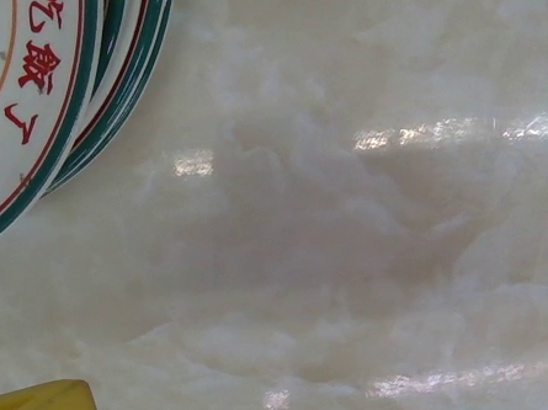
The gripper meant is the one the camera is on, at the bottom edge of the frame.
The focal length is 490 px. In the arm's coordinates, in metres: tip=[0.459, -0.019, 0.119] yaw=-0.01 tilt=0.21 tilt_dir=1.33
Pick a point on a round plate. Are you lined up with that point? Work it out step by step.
Round plate: at (25, 5)
Spot straight below the gripper: (324, 254)
Offset right in the picture ≈ -0.085 m
Offset up in the picture ≈ 0.084 m
Picture right, in the arm's axes = (cos(yaw), sin(yaw)) = (cos(-0.01), sin(-0.01)) = (1.000, -0.010)
Picture up, in the arm's axes = (-sin(yaw), cos(yaw)) = (0.010, 1.000)
Move = offset right · picture right + offset up · picture up = -0.085 · (1.000, -0.010) + 0.084 · (0.010, 1.000) = (-0.084, 0.085) m
Goal = tip + move = (0.459, -0.019) + (-0.084, 0.085) = (0.375, 0.066) m
Distance to move = √((-0.084)² + 0.085²) = 0.120 m
Lined up (within 0.02 m)? 0.120 ≥ 0.02, so no
